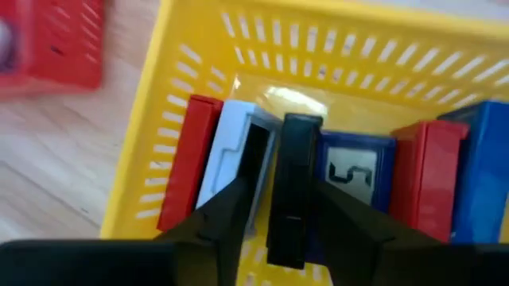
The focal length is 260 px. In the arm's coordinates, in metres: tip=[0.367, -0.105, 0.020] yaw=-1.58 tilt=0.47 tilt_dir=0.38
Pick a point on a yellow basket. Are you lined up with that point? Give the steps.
Yellow basket: pixel (191, 48)
Where the gripper would land: (279, 188)
Offset right in the image ~ -0.037 m
Offset up in the image ~ 0.060 m
Image right, in the arm's axes = (cos(yaw), sin(yaw)) = (cos(-1.58), sin(-1.58)) = (-0.009, -1.000)
Image up, in the arm's axes = (-sin(yaw), cos(yaw)) = (1.000, -0.009)
Move = offset right * image right + offset up * image up = -0.037 * (-0.009, -1.000) + 0.060 * (1.000, -0.009) = (0.060, 0.036) m
New position = tip + move = (0.367, -0.105) + (0.060, 0.036) = (0.427, -0.069) m
Distance to move = sqrt(0.060**2 + 0.036**2) = 0.070 m
Lined up (within 0.02 m)? 0.070 >= 0.02, so no
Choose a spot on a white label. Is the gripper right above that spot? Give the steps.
White label: pixel (355, 175)
Where the gripper would land: (279, 188)
Offset right in the image ~ 0.030 m
Offset up in the image ~ 0.006 m
Image right, in the arm's axes = (cos(yaw), sin(yaw)) = (cos(-1.58), sin(-1.58)) = (-0.009, -1.000)
Image up, in the arm's axes = (-sin(yaw), cos(yaw)) = (1.000, -0.009)
Move = offset right * image right + offset up * image up = 0.030 * (-0.009, -1.000) + 0.006 * (1.000, -0.009) = (0.006, -0.030) m
New position = tip + move = (0.367, -0.105) + (0.006, -0.030) = (0.373, -0.135) m
Distance to move = sqrt(0.006**2 + (-0.030)**2) = 0.031 m
Lined up (within 0.02 m)? 0.031 >= 0.02, so no
